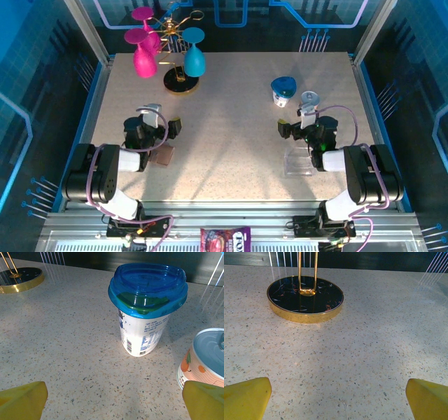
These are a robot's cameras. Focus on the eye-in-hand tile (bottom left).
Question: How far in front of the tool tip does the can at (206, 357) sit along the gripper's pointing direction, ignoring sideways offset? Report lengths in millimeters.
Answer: Around 47 mm.

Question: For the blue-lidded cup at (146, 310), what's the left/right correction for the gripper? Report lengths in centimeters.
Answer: Right by 3.2 cm.

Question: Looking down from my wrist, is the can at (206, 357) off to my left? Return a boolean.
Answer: False

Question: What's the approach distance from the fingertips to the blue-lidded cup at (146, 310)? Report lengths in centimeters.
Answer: Around 6.3 cm.

